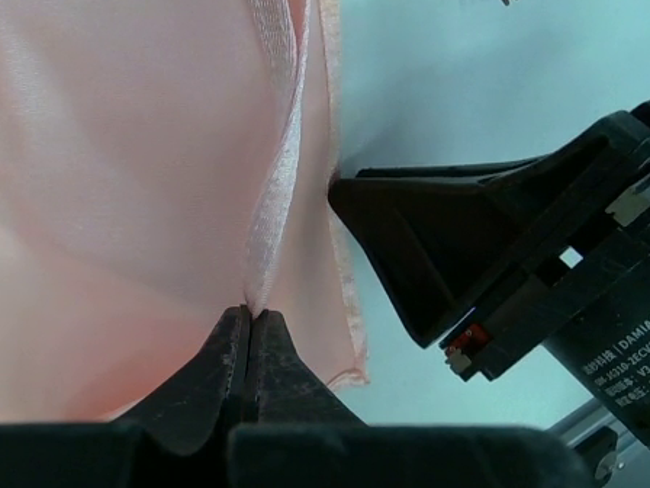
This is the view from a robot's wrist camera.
Question: I want to know how far the salmon-pink napkin seen at (28, 161) is from the camera. (Unit: inches) Leave out the unit.
Answer: 7.2

Question: Determine the distance from pixel (382, 302) to the salmon-pink napkin seen at (28, 161). (Unit: inches) Leave out the unit.
Answer: 7.4

Question: What distance is there between pixel (372, 87) and pixel (347, 222), in inches? Leave out the unit.
Answer: 2.4

Question: Measure pixel (457, 326) to the pale worktop seen at (592, 45), straight line. (Unit: inches) Leave out the unit.
Answer: 8.1

Question: ok so pixel (325, 189) and the pale worktop seen at (592, 45), which one is further away from the camera in this shot
Answer: pale worktop seen at (592, 45)

Question: Does pixel (369, 204) appear closer to the camera than pixel (382, 302) in this picture?
Answer: yep

Question: Depth of pixel (457, 326) from the viewer, in inches? Leave out the unit.
Answer: 8.2

